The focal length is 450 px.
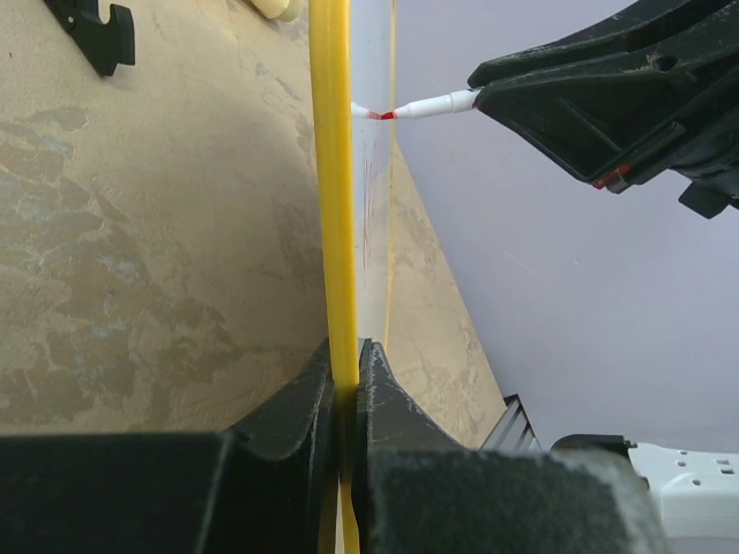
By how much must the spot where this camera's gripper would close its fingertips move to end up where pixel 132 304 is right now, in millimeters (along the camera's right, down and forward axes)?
(-119, -12, 83)

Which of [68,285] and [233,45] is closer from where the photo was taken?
[68,285]

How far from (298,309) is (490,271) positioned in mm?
445

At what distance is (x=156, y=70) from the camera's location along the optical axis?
316 mm

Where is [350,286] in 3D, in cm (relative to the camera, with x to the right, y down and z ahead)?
(-0.5, 0.1, 9.2)

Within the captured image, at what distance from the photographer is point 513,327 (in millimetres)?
710

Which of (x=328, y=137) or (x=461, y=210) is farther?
(x=461, y=210)

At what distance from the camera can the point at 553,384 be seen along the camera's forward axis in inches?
27.24

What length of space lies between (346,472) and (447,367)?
17.82 inches

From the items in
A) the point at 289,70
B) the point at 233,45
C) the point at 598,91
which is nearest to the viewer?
the point at 598,91

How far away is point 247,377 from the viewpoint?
0.909ft

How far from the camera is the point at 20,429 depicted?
172mm

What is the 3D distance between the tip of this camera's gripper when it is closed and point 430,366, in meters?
0.372

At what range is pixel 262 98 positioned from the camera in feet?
1.396

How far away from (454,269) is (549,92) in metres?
0.545

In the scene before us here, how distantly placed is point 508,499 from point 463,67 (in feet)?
2.572

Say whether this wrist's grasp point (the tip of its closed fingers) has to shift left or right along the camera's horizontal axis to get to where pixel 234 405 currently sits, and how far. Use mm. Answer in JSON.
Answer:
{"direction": "left", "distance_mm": 74}

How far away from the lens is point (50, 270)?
0.204 m

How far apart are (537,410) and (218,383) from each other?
58.4 centimetres

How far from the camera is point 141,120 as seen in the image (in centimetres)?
28.6

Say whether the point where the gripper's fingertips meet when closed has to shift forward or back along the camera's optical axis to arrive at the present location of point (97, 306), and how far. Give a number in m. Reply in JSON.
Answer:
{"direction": "forward", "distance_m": 0.067}

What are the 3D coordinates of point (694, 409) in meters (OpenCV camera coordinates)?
(0.438, 0.177, 0.614)

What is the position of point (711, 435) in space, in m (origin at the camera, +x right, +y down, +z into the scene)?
(0.459, 0.212, 0.609)

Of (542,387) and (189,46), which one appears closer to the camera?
(189,46)

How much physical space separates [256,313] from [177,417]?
0.306ft

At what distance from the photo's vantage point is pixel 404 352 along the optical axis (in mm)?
472

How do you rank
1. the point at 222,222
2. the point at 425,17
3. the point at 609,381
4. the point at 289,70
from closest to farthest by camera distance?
1. the point at 222,222
2. the point at 289,70
3. the point at 609,381
4. the point at 425,17
